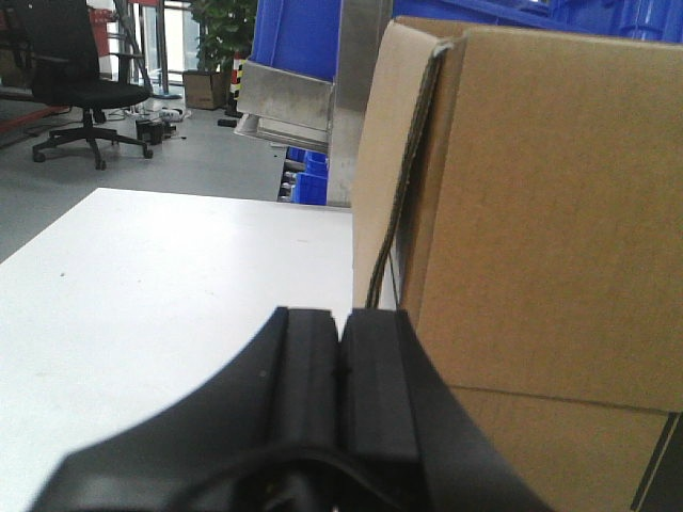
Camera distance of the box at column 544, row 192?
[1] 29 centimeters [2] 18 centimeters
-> 2
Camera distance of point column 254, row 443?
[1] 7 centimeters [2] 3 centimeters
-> 1
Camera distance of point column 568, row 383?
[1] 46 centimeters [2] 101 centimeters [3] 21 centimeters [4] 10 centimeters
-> 3
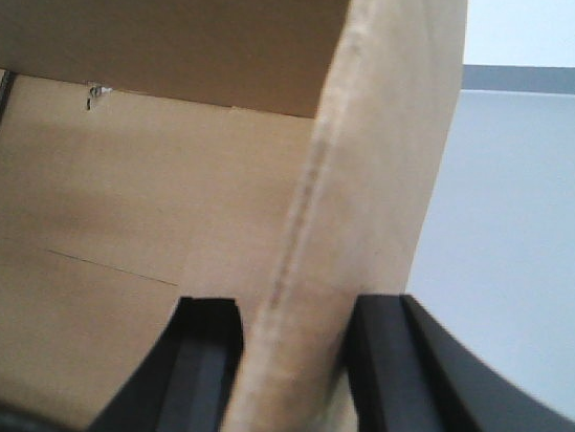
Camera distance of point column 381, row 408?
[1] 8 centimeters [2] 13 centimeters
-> 1
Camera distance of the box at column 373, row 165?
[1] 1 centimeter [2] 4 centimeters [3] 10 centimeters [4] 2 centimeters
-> 3
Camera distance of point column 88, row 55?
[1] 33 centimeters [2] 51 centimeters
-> 1
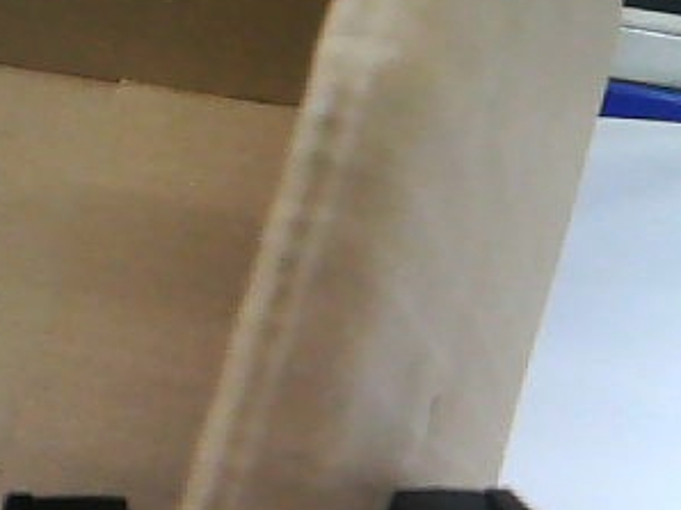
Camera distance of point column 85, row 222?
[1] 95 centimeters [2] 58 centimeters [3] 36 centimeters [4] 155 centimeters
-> 3
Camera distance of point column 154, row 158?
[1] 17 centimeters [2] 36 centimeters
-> 2
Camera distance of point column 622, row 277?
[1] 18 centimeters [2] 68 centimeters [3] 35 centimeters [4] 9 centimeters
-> 2
